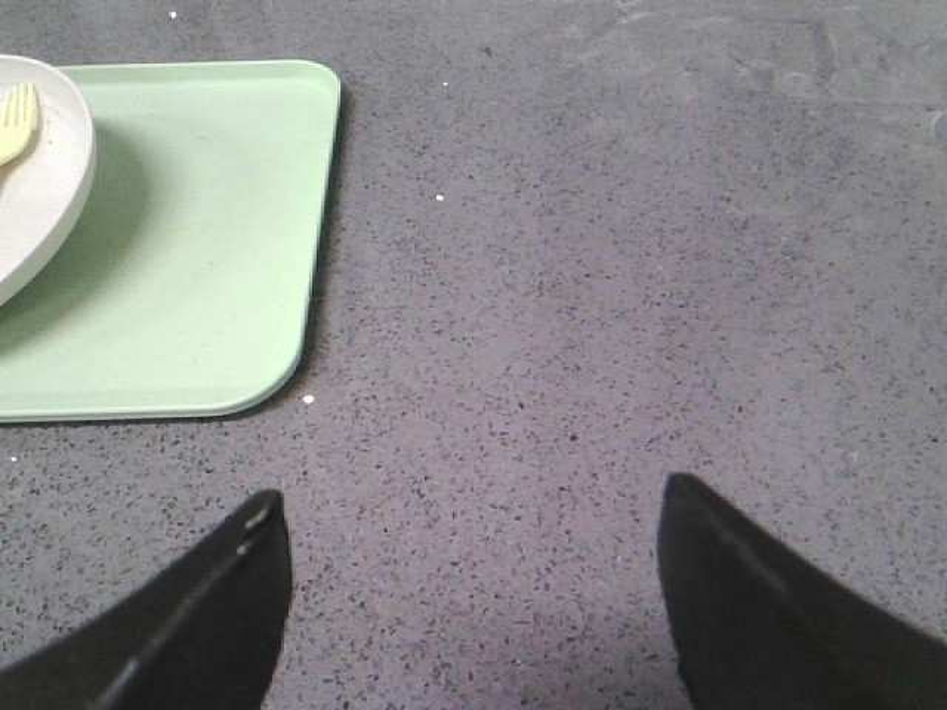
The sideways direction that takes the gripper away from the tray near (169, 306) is right.
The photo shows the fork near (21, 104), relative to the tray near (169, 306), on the left.
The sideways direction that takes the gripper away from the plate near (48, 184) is right.
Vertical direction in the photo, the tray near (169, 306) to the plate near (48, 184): up.
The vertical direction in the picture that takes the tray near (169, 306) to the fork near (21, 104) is up.
